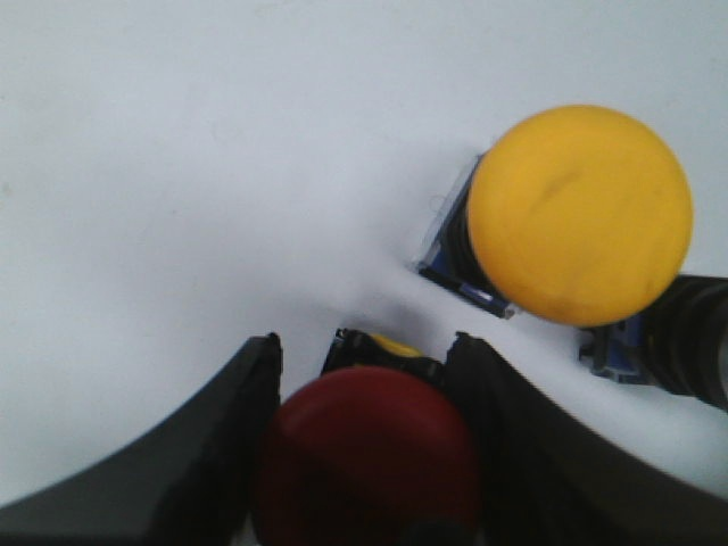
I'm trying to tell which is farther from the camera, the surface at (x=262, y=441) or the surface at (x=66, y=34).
the surface at (x=66, y=34)
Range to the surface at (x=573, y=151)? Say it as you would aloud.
four inches
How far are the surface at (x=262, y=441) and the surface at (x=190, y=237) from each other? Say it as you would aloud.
three inches
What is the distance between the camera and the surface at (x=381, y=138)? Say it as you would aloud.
seven inches
